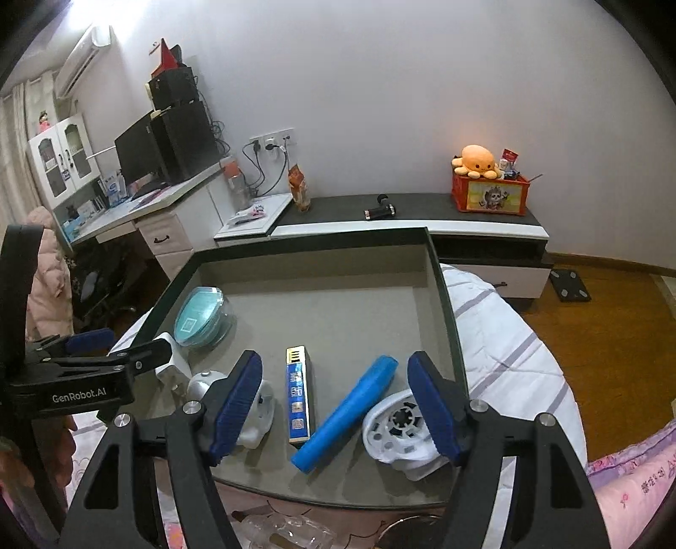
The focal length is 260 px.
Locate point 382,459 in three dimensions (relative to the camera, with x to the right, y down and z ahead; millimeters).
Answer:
(25, 85, 109)

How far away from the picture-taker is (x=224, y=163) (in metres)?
1.15

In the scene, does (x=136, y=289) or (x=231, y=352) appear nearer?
(x=231, y=352)

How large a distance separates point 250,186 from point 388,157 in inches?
29.78

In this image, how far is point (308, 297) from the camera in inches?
11.02

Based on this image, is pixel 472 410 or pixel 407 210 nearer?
pixel 472 410

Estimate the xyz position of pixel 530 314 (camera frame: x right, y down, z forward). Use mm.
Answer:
(942, 119, 980)

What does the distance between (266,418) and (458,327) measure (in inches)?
6.91

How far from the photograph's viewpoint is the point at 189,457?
0.05 m

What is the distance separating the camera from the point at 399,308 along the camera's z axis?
0.24m

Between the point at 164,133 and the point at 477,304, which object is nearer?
the point at 477,304

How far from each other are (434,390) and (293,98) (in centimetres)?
129.5

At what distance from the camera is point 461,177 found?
2.888 feet

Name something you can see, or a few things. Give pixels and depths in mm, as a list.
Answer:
- small blue-and-gold box [299,397]: 170 mm

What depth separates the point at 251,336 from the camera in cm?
25.1

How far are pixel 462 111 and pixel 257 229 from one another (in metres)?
1.07

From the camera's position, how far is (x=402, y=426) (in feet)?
0.41

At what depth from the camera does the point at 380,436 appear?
120 mm
